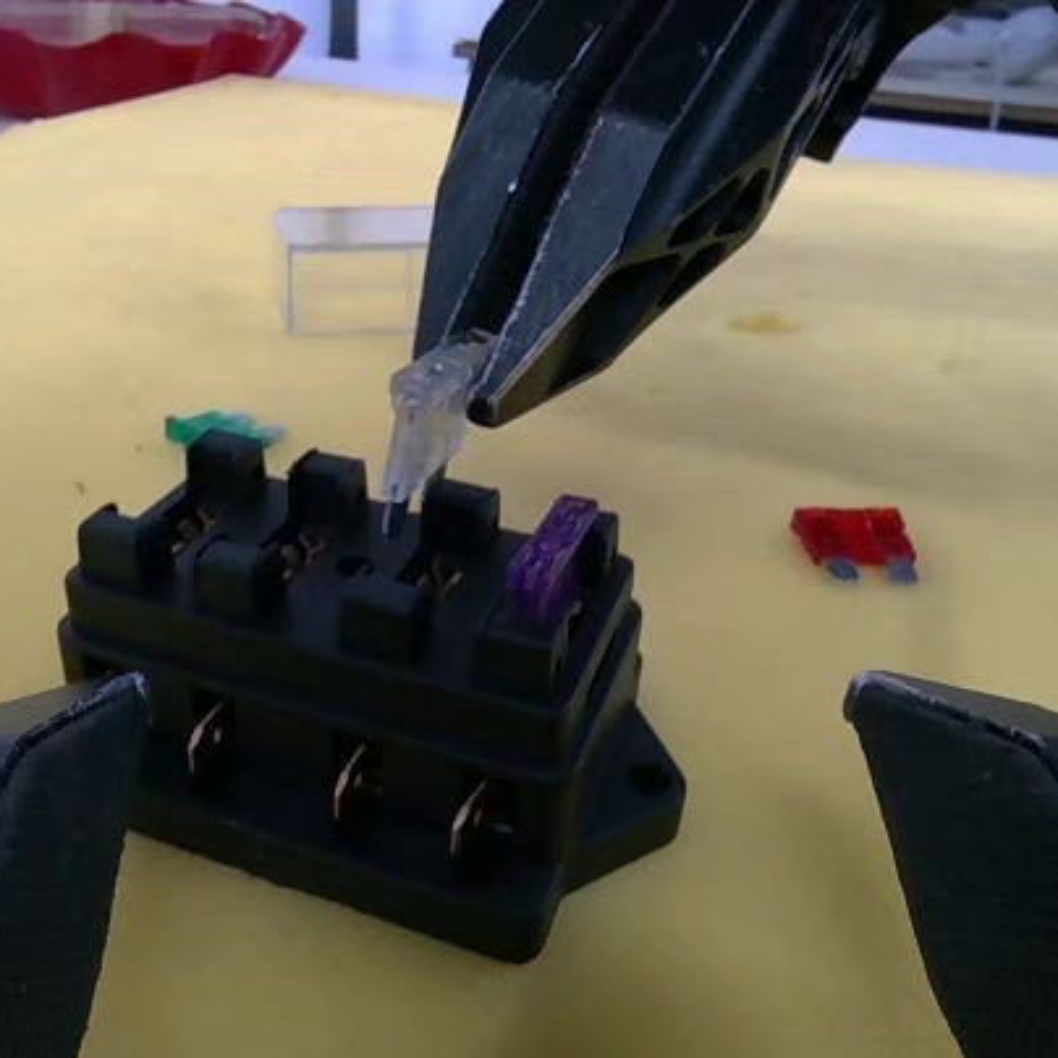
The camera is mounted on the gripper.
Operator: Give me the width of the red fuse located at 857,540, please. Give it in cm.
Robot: It's about 2.1 cm across.
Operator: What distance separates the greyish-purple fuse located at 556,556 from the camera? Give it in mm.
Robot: 115 mm, roughly.
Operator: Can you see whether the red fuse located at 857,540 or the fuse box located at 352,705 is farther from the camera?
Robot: It's the red fuse.
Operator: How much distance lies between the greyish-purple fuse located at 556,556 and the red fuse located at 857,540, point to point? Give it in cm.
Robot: That's roughly 10.3 cm.
